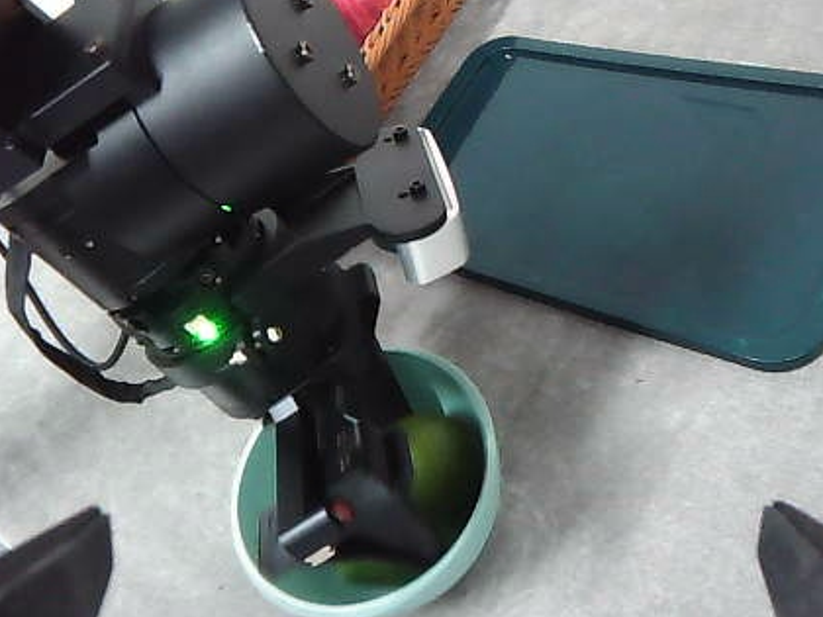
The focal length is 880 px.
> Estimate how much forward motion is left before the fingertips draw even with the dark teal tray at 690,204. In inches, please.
12.8 inches
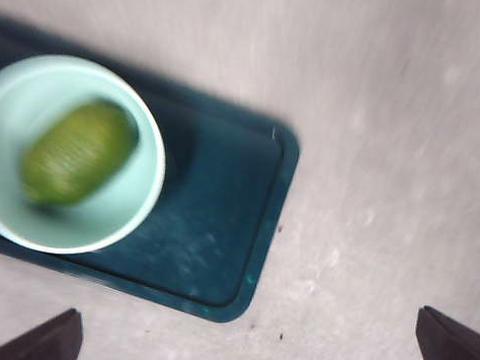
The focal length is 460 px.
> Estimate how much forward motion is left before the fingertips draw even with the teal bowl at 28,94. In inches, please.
7.7 inches
